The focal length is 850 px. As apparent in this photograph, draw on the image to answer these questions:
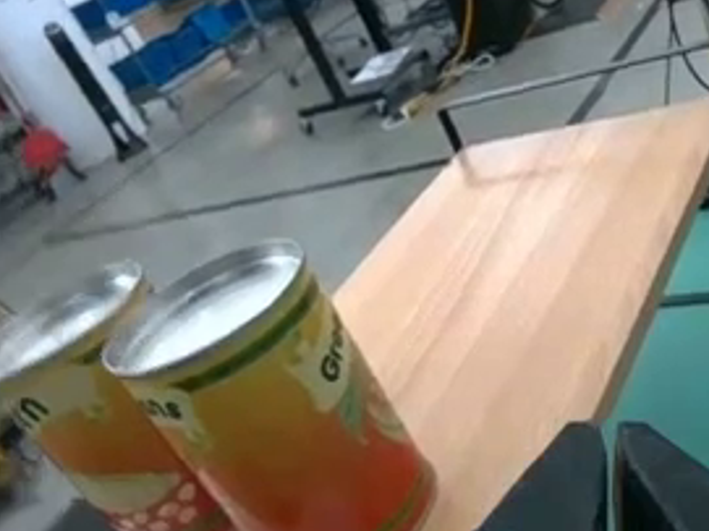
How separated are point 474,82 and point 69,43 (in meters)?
2.74

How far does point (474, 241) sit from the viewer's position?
454 mm

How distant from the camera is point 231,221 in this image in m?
3.86

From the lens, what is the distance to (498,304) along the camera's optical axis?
1.270 feet

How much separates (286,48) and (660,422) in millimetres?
5492

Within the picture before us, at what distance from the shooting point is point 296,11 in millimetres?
4348

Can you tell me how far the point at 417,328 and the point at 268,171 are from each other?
152.03 inches

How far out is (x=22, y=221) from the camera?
5.56 metres

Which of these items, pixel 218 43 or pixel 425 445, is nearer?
pixel 425 445

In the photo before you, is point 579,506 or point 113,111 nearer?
point 579,506

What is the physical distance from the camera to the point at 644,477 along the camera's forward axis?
0.08 meters

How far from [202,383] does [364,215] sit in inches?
117.40

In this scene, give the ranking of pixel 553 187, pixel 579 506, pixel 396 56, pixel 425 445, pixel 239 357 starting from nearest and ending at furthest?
pixel 579 506 < pixel 239 357 < pixel 425 445 < pixel 553 187 < pixel 396 56

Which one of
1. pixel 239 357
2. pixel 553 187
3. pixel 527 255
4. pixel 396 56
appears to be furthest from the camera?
pixel 396 56

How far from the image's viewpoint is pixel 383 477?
276 millimetres

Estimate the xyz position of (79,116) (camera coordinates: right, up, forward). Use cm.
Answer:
(-161.9, 89.7, 564.4)

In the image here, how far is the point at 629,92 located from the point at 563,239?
9.443 feet

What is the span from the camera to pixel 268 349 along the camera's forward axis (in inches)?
9.91

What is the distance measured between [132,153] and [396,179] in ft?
9.48

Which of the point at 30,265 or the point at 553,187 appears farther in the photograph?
the point at 30,265

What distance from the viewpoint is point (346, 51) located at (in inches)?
190.28

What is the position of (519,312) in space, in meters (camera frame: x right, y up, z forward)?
(0.073, -0.021, 0.371)

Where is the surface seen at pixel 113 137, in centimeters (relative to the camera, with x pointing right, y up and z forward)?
(-142.8, 77.7, 565.1)
